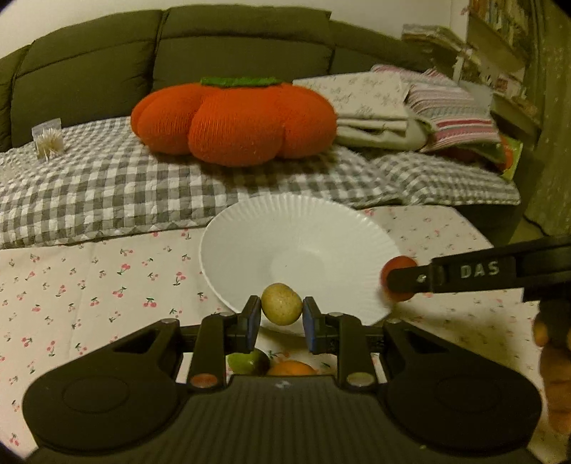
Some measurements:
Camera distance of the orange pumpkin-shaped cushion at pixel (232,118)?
Approx. 303 millimeters
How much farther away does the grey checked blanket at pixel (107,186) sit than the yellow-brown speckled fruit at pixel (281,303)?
Approx. 161 millimeters
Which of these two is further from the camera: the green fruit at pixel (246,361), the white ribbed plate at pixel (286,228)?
The white ribbed plate
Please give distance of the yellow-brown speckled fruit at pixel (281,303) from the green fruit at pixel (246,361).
Approx. 74 millimeters
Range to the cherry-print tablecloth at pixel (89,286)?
Approx. 235 millimeters
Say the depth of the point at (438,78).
Approx. 628 millimeters
